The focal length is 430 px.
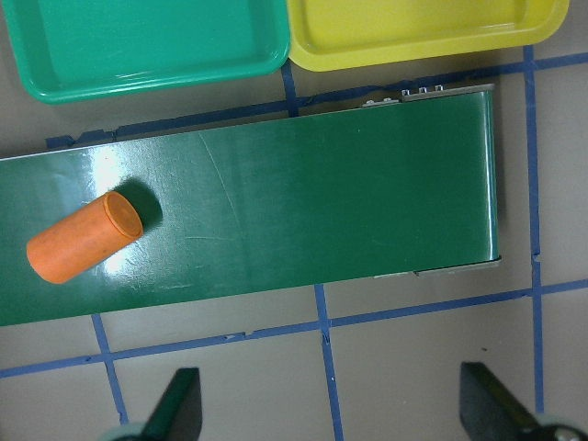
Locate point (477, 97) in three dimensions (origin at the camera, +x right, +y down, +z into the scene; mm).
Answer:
(151, -103, 357)

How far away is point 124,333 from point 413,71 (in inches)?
16.24

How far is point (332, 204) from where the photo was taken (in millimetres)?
374

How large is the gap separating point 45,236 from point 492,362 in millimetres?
479

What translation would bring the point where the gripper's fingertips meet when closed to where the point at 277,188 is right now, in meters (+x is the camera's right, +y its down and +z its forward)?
(-0.027, -0.085, 0.211)

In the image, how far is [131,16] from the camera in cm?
40.0

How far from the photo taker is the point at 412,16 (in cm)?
40.6

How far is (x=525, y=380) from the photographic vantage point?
1.630 feet

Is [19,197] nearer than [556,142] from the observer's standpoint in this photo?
Yes

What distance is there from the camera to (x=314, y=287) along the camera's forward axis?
0.466 meters

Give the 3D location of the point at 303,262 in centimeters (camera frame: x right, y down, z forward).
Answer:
(0.7, 3.8, 38.4)

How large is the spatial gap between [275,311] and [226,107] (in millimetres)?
222

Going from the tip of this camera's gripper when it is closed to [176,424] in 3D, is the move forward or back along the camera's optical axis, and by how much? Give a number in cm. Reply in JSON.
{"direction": "back", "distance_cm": 4.3}

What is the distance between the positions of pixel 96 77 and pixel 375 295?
1.183 ft

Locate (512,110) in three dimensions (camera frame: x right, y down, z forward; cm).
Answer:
(21.7, -11.1, 42.9)

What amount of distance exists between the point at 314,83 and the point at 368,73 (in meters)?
0.054

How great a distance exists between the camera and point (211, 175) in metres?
0.368

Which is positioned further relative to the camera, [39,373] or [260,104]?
[39,373]

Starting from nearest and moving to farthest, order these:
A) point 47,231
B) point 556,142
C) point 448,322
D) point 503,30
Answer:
1. point 47,231
2. point 503,30
3. point 556,142
4. point 448,322

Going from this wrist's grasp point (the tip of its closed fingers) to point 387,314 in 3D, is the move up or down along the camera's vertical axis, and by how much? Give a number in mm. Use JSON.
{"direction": "down", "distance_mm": 47}

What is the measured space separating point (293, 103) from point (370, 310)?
0.237 metres

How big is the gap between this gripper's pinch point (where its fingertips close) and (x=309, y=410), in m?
0.377

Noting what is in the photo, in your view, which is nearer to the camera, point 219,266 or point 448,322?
point 219,266

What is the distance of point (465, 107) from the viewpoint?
0.358 m

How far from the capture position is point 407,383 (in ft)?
1.621

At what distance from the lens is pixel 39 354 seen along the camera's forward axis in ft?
1.567

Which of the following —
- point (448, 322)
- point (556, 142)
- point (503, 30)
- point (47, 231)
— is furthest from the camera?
point (448, 322)
